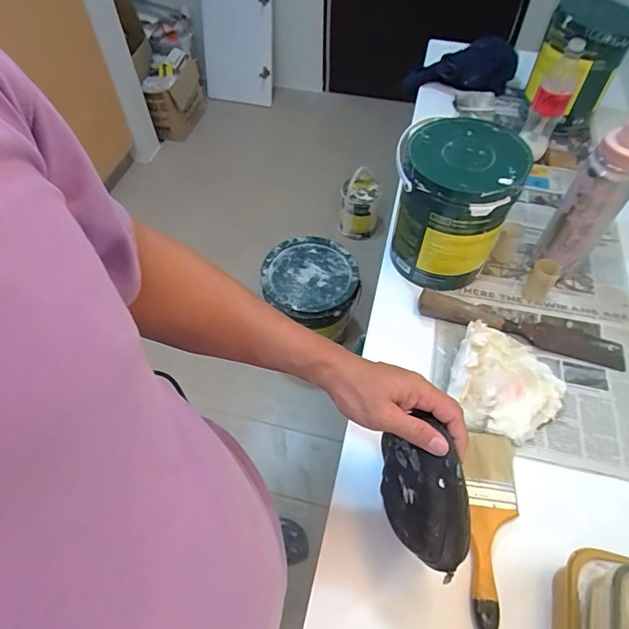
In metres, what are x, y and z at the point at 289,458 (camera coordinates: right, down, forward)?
(-0.077, 0.435, 1.358)

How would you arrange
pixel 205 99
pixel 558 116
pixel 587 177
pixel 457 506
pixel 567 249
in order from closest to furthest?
pixel 457 506, pixel 587 177, pixel 567 249, pixel 558 116, pixel 205 99

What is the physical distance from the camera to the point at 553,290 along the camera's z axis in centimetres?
74.2

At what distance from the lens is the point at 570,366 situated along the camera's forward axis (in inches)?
25.97

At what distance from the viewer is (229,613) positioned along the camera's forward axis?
10.53 inches

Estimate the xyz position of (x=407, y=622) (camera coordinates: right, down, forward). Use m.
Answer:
(0.101, 0.333, 0.487)

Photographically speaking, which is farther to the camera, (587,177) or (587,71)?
(587,71)

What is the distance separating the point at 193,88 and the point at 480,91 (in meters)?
1.548

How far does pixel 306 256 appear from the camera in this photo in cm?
137.1

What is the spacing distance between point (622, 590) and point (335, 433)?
1.001 metres

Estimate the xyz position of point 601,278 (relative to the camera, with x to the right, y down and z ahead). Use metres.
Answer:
(0.481, -0.060, 0.755)

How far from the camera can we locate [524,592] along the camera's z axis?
50.4 centimetres

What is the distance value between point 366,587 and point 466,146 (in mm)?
576

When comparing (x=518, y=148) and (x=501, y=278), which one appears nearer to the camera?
(x=518, y=148)

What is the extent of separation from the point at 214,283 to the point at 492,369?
41.9 cm

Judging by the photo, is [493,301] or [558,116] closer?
[493,301]

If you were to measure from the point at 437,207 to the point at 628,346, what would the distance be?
36.4cm

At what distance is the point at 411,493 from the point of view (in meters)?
0.459

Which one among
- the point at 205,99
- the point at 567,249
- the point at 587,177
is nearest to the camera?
the point at 587,177

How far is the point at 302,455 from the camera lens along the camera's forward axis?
135.7 cm

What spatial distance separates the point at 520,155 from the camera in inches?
23.68

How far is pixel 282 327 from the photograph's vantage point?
44.6cm

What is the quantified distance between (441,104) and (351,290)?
0.529 m
